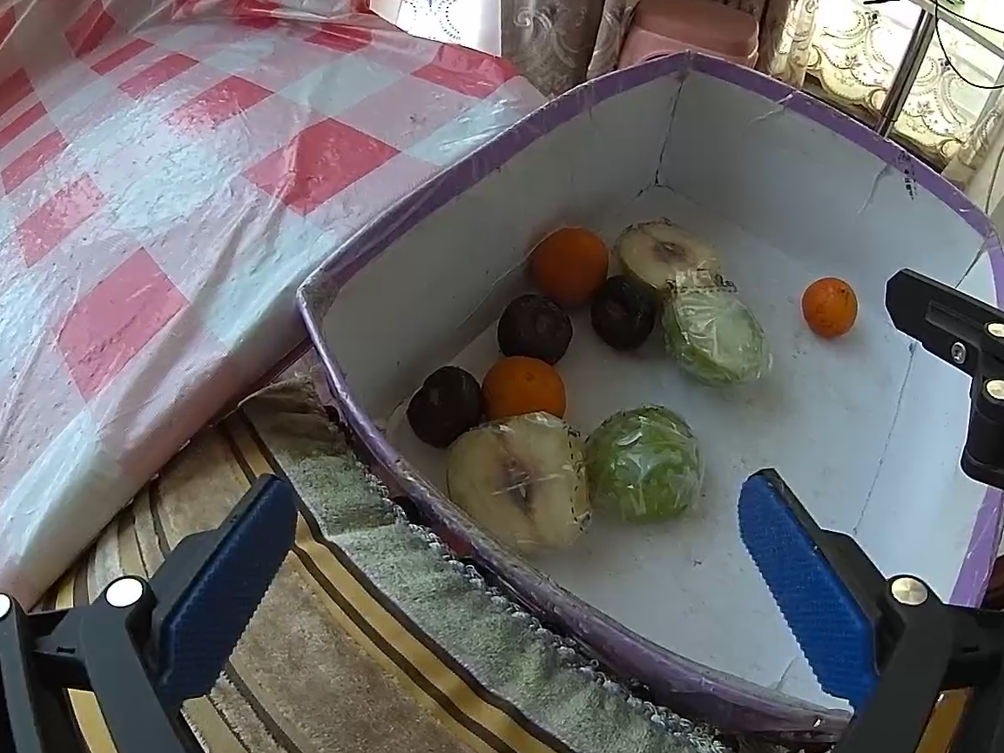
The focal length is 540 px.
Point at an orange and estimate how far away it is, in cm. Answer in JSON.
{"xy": [570, 259], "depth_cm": 29.5}
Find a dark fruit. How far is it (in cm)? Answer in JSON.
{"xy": [445, 409], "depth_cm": 24.5}
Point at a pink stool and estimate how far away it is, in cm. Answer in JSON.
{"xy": [668, 23], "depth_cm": 95.3}
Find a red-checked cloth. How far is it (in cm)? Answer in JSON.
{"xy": [87, 177], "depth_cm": 22.2}
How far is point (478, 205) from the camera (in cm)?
23.8
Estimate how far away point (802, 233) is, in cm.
34.0
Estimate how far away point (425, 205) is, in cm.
20.7
